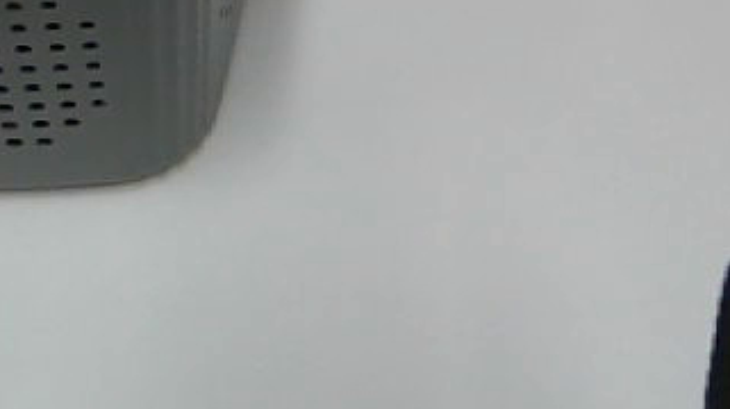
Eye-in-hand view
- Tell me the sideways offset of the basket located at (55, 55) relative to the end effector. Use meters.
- 0.086 meters to the left.
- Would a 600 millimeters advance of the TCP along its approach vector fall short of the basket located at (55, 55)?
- No.
